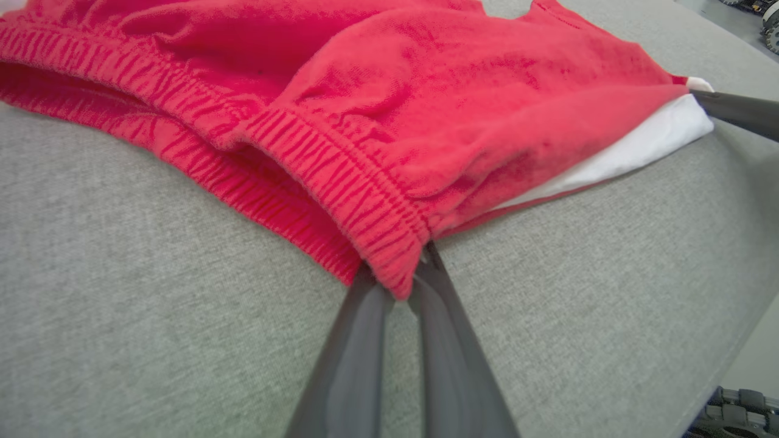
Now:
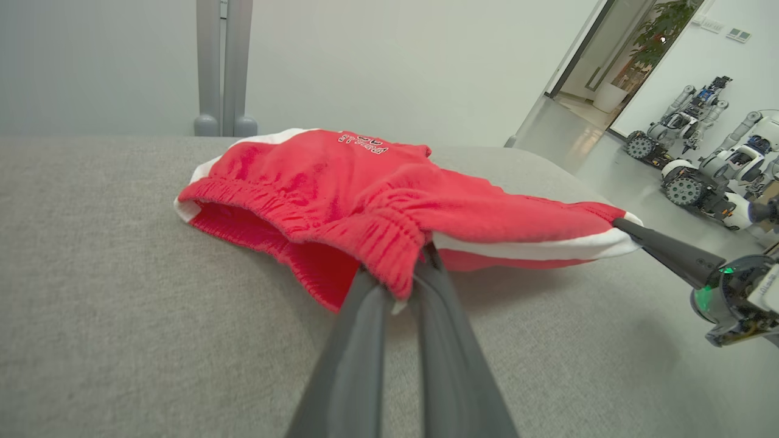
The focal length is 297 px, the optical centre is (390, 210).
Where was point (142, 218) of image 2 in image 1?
out of view
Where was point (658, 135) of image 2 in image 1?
out of view
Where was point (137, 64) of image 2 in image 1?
out of view
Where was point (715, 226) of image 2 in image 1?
out of view
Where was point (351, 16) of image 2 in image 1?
out of view
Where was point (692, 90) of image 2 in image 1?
out of view
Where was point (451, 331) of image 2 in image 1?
on the gripper
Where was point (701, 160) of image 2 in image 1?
out of view
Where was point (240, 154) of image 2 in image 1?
out of view
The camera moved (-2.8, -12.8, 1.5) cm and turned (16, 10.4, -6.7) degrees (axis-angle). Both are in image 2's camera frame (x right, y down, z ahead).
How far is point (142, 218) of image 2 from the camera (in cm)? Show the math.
Same point in image 1: out of view, so can't triangulate
Depth ≈ 18.3 cm
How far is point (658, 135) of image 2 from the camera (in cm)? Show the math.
Same point in image 1: out of view, so can't triangulate
Depth ≈ 291.0 cm
